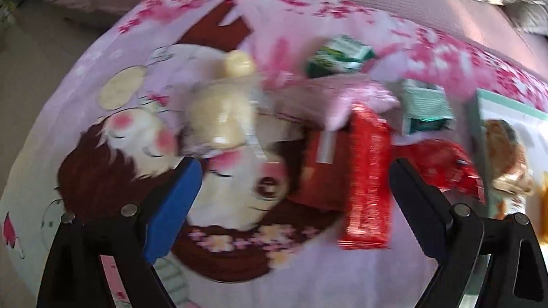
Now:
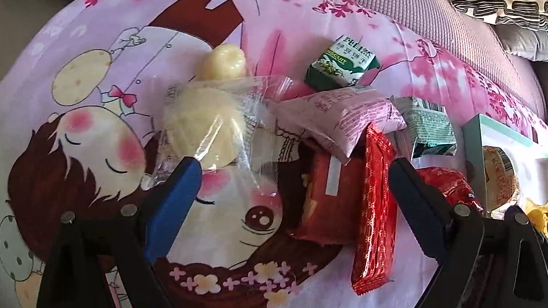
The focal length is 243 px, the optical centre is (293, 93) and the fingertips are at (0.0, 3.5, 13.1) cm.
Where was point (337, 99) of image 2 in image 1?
[325, 83]
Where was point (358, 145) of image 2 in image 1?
[344, 120]
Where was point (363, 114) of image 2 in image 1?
[345, 93]
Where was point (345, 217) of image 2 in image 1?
[341, 185]
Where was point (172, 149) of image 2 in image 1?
[196, 136]
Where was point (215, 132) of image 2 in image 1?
[228, 120]
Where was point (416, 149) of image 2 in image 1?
[412, 125]
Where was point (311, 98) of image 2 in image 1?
[304, 85]
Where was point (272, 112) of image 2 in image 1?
[274, 100]
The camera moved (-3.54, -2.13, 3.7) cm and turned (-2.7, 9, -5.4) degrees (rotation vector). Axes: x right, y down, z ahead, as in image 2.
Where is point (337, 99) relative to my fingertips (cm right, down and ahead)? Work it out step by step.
In image 1: (325, 83)
Lens distortion: small
Without the rotation = (325, 83) rotated by (2.7, -9, 5.4) degrees = (288, 73)
Shift in x = 288 - 337 = -49 px
Pixels from centre = 288 - 293 = -5 px
Depth = (focal length × move right - pixels from centre × move ahead) / shift = (243 × (-3.54) - (-5) × 3.7) / (-49) = (-860.22 - (-18.5)) / (-49) = -841.72 / (-49) = 17.2 cm
Right of the camera = (x - centre x) × depth / focal length = (337 - 293) × 17.2 / 243 = 3.1 cm
Down from the camera = (y - centre y) × depth / focal length = (99 - 93) × 17.2 / 243 = 0.4 cm
Offset = (right, down, depth) - fingertips = (3.1, 0.4, 17.2) - (0.0, 3.5, 13.1) = (3.1, -3.1, 4.1) cm
Would the fingertips close on that exact spot? no
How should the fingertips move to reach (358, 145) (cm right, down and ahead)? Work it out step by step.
In image 1: (344, 120)
Lens distortion: small
Without the rotation = (344, 120) rotated by (2.7, -9, 5.4) degrees = (303, 111)
Shift in x = 303 - 358 = -55 px
Pixels from centre = 303 - 293 = 10 px
Depth = (focal length × move right - pixels from centre × move ahead) / shift = (243 × (-3.54) - 10 × 3.7) / (-55) = (-860.22 - 37) / (-55) = -897.22 / (-55) = 16.3 cm
Right of the camera ≈ 4.5 cm
Down from the camera ≈ 3.7 cm
Offset = (right, down, depth) - fingertips = (4.5, 3.7, 16.3) - (0.0, 3.5, 13.1) = (4.5, 0.2, 3.2) cm
Would the fingertips close on that exact spot? no
